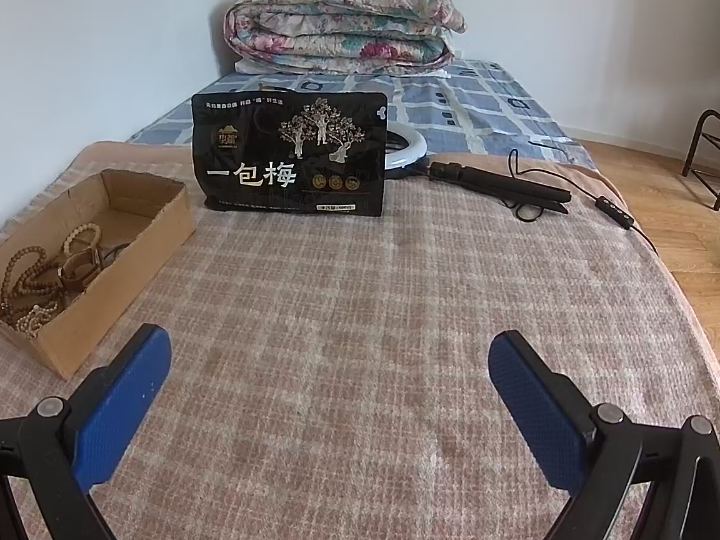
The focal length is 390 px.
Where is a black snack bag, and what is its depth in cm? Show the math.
Pixel: (292, 152)
Edge pixels: (192, 151), (384, 153)
Apparent size = √((384 − 192)² + (153 − 151)²) = 192 px
Real size ≈ 23.2 cm
Depth = focal length × real size / apparent size = 390 × 23.2 / 192 = 47.1 cm
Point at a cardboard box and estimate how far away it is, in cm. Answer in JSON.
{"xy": [140, 208], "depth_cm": 46.9}
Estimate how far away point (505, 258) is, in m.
0.40
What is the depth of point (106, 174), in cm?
46.1
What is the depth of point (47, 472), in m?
0.04
